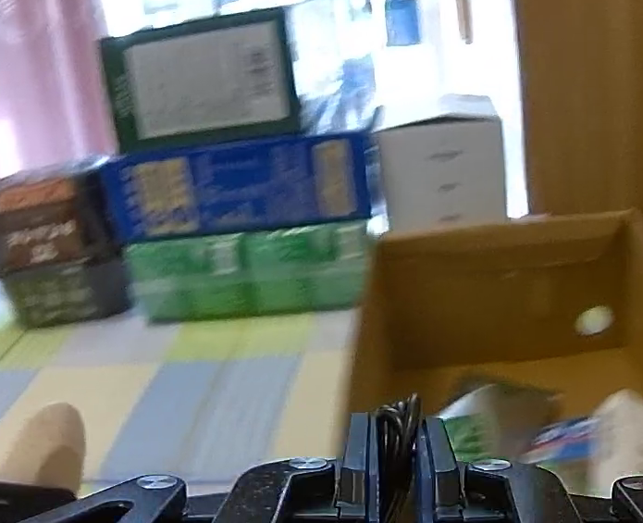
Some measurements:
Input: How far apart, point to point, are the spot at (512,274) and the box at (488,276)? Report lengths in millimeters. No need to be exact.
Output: As the crow flies, the spot at (512,274) to the box at (488,276) is 19 millimetres.
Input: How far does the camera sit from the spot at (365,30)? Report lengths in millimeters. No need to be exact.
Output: From the viewpoint of this photo, the spot at (365,30) is 2055 millimetres away.
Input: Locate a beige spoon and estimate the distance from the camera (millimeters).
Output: This photo doesn't show any beige spoon.
